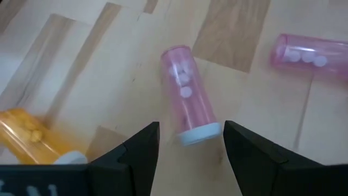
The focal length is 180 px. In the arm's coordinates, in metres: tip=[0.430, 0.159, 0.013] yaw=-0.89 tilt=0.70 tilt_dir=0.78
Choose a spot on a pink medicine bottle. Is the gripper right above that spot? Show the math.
Pink medicine bottle: pixel (186, 103)
Going straight down, the gripper lands at: (193, 130)
Error right in the picture ≈ -0.003 m
Error up in the picture ≈ 0.020 m
Picture right, in the arm's axes = (cos(yaw), sin(yaw)) = (cos(-0.89), sin(-0.89)) = (0.629, -0.777)
Picture up, in the arm's axes = (-sin(yaw), cos(yaw)) = (0.777, 0.629)
Move = error right × picture right + error up × picture up = -0.003 × (0.629, -0.777) + 0.020 × (0.777, 0.629) = (0.014, 0.015) m
Goal = tip + move = (0.430, 0.159) + (0.014, 0.015) = (0.444, 0.174) m
Distance to move = √(0.014² + 0.015²) = 0.021 m
Lined up (within 0.02 m)? 0.021 ≥ 0.02, so no
